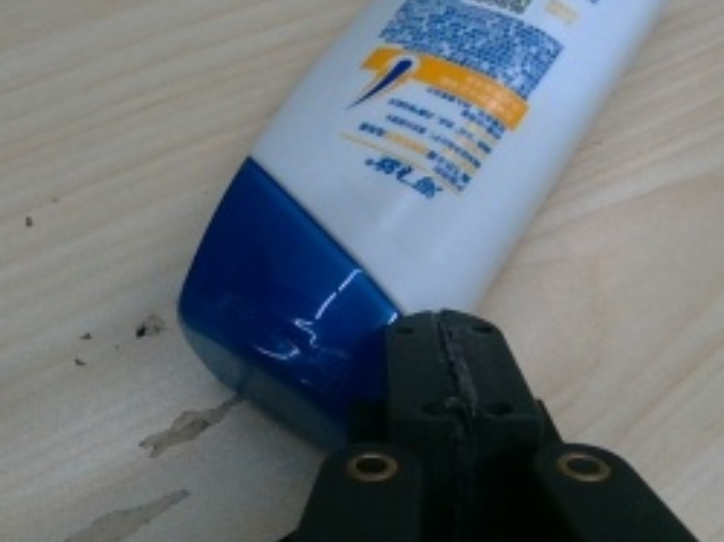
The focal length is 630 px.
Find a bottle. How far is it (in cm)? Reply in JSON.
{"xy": [415, 152], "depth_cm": 11.6}
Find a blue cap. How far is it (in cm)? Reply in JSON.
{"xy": [285, 314], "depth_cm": 10.8}
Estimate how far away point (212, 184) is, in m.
0.15
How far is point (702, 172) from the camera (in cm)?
16.4
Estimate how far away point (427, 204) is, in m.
0.11
